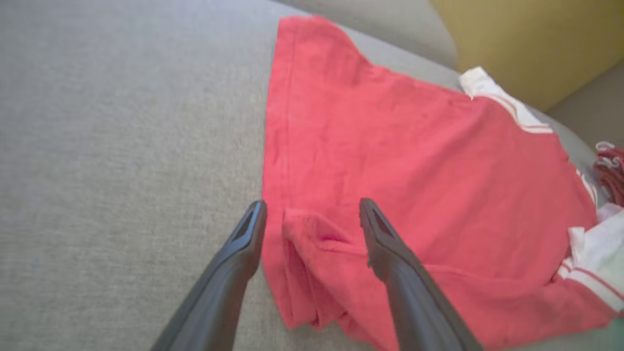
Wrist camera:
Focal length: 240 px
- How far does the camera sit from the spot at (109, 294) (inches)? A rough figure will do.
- Estimated at 4 in.
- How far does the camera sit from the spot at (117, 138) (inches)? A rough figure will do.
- Estimated at 5 in.
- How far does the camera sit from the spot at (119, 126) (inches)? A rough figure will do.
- Estimated at 5 in.
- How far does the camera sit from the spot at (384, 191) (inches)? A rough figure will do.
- Estimated at 7 in.
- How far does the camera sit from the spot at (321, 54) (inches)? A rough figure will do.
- Estimated at 8 in.
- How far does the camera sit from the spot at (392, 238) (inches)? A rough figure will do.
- Estimated at 3 in.
